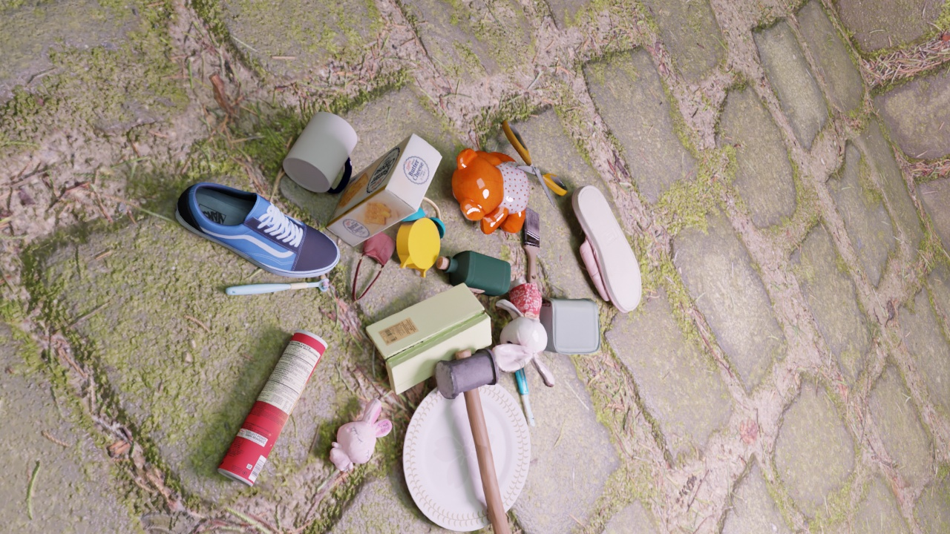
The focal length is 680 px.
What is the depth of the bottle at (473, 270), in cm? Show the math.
Edges: (435, 261), (510, 283)
Physical size across the view ≈ 13.5 cm
Size in pixels = √((510 - 435)² + (283 - 261)²) = 78 px
Distance = focal length · physical size / size in pixels = 680 · 13.5 / 78 = 117.7 cm
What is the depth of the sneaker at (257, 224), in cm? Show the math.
Edges: (184, 191), (332, 269)
Physical size across the view ≈ 23.6 cm
Size in pixels = √((332 - 184)² + (269 - 191)²) = 167 px
Distance = focal length · physical size / size in pixels = 680 · 23.6 / 167 = 96.1 cm
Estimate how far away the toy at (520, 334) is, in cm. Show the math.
Edges: (531, 282), (548, 386)
Physical size across the view ≈ 18.4 cm
Size in pixels = √((548 - 531)² + (386 - 282)²) = 105 px
Distance = focal length · physical size / size in pixels = 680 · 18.4 / 105 = 119.2 cm
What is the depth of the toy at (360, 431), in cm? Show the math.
Edges: (335, 465), (389, 420)
Physical size across the view ≈ 10.5 cm
Size in pixels = √((389 - 335)² + (465 - 420)²) = 70 px
Distance = focal length · physical size / size in pixels = 680 · 10.5 / 70 = 102.0 cm
